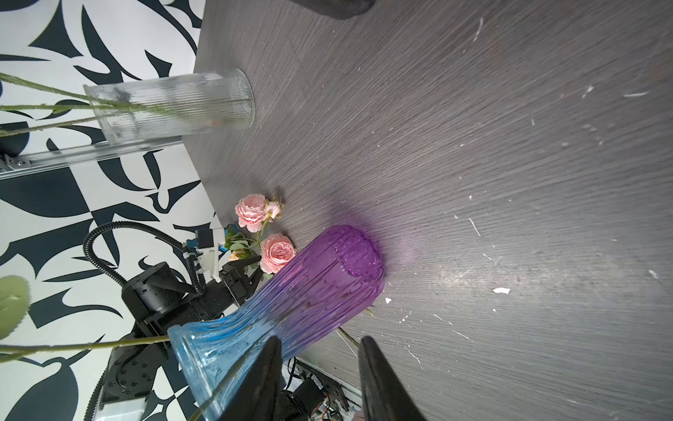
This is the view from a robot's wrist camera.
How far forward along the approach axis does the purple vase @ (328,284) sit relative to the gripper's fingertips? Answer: 0.137 metres
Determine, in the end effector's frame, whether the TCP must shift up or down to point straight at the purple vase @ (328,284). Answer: down
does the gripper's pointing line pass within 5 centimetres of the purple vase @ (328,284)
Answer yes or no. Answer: no
